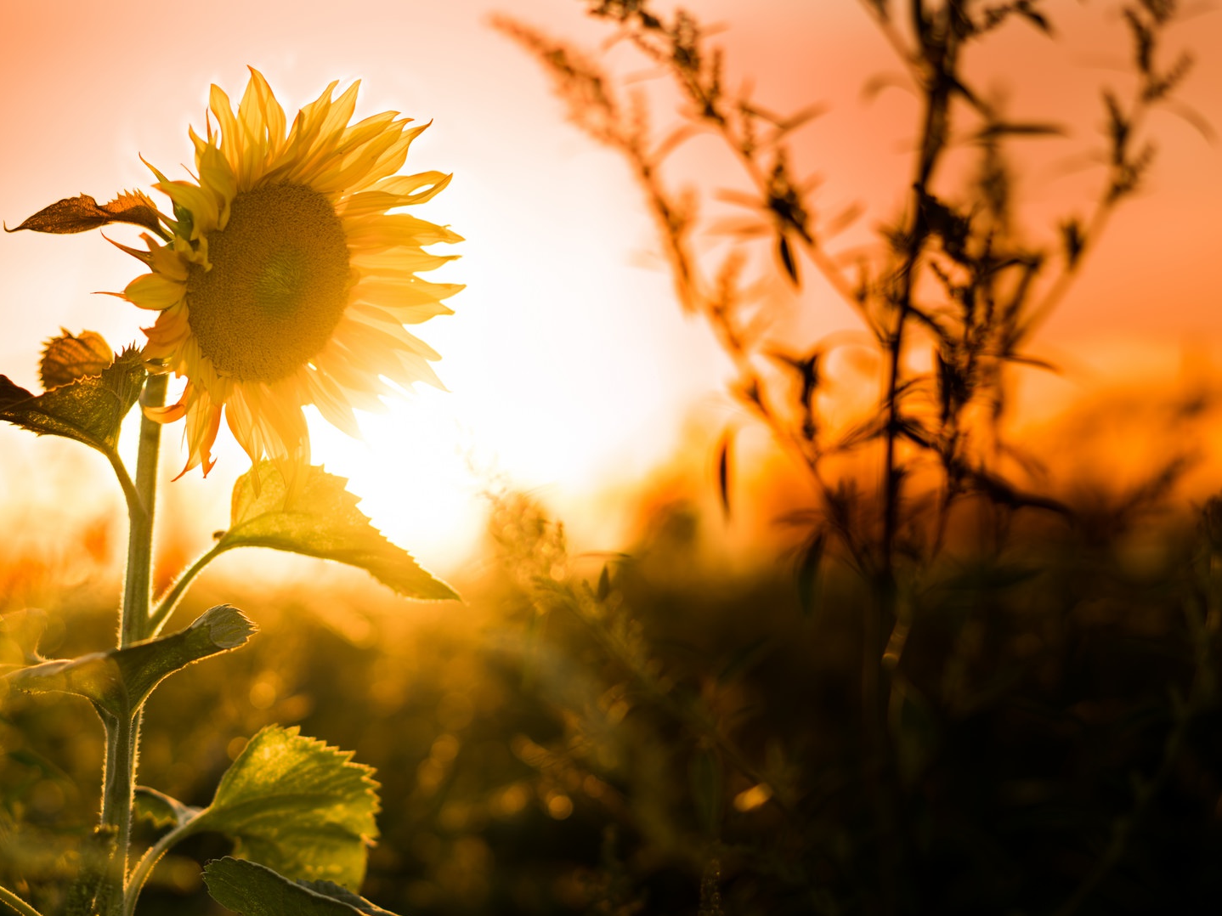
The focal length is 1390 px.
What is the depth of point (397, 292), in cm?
61.7
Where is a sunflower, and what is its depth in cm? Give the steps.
Pixel: (290, 272)
Edges: (251, 456), (335, 84)
Size in the image = √((335 - 251)² + (456 - 84)²) = 381 px
Real size ≈ 16.1 cm
Distance = focal length · real size / size in the image = 1390 · 16.1 / 381 = 58.7 cm
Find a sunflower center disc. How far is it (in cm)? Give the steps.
Pixel: (270, 285)
Edges: (237, 378), (305, 187)
Size in the image = √((305 - 237)² + (378 - 187)²) = 203 px
Real size ≈ 8.4 cm
Distance = focal length · real size / size in the image = 1390 · 8.4 / 203 = 57.5 cm
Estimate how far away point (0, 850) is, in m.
0.687
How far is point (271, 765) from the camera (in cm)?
58.7
